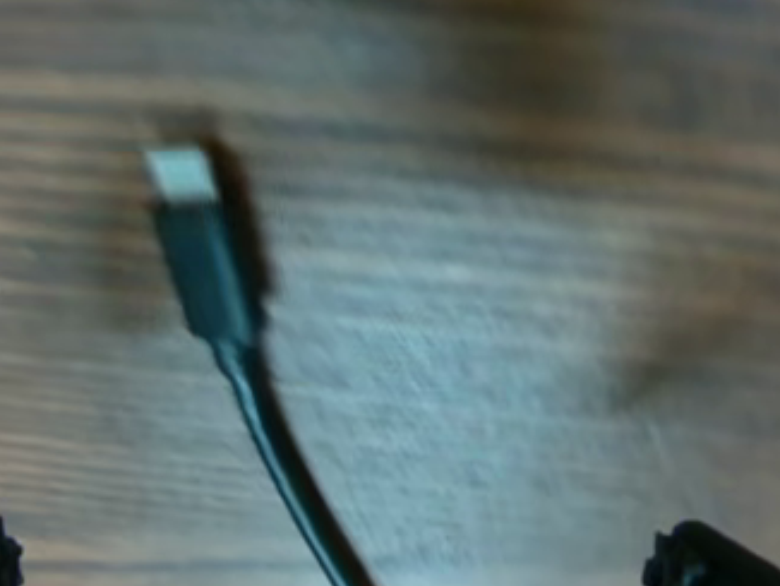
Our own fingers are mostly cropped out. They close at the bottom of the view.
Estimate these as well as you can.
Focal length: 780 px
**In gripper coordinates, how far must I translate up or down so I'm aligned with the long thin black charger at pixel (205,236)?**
up: 33 millimeters

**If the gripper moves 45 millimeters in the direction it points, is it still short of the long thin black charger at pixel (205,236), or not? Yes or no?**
no

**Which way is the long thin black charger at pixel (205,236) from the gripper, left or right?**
left

